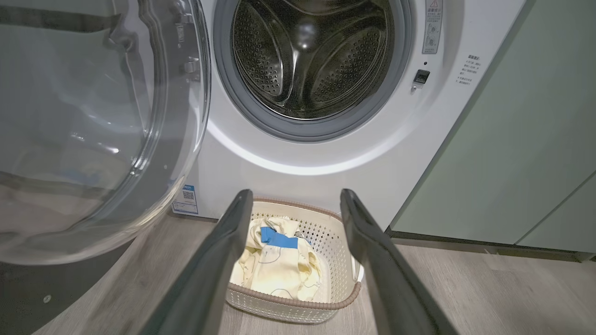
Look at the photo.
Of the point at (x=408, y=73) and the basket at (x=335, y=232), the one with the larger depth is the basket at (x=335, y=232).
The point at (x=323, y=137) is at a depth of 477 mm.
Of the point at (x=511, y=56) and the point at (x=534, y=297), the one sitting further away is the point at (x=534, y=297).
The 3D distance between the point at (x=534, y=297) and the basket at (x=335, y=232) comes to 645 mm.
